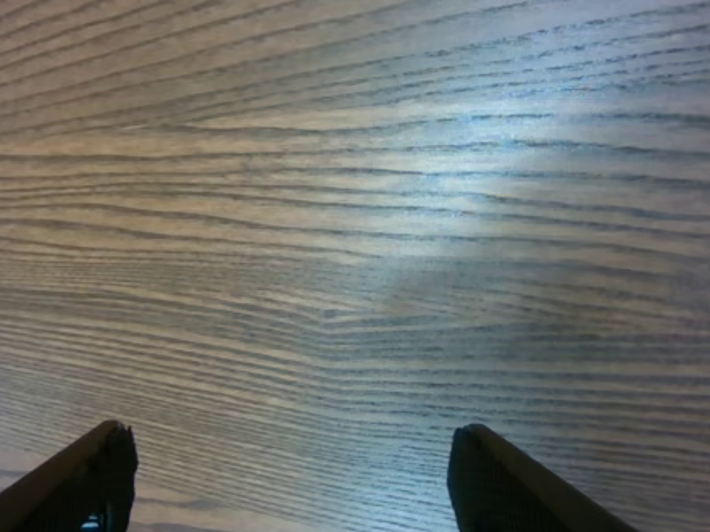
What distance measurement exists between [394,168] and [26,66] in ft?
0.585

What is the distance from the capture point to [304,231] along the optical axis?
0.195m

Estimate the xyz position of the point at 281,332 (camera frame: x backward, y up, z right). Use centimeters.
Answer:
(-20.4, -2.6, -2.9)

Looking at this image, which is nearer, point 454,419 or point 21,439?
point 454,419

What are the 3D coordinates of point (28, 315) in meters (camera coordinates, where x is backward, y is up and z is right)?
(-0.243, -0.025, -0.163)

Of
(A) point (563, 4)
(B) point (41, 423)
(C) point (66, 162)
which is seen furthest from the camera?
(B) point (41, 423)

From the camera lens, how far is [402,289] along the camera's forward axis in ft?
0.615

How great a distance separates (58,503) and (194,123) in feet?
0.544

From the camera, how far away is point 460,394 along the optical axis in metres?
0.187

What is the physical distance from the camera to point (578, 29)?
161 mm

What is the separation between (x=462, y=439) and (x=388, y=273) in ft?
0.322

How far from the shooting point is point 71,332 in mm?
236

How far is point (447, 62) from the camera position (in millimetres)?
172

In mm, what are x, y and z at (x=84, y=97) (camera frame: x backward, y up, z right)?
(-215, 74, -118)

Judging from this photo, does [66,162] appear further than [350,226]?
Yes

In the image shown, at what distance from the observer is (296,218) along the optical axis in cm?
19.5

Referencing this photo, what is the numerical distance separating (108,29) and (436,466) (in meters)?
0.217

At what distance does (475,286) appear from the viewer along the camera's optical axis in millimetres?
180

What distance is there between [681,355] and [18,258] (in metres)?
0.273

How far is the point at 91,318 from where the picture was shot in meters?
0.231

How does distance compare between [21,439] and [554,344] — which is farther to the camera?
[21,439]

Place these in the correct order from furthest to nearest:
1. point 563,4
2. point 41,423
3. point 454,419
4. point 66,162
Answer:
point 41,423 > point 66,162 > point 454,419 > point 563,4

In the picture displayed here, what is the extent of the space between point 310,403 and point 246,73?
0.424 feet
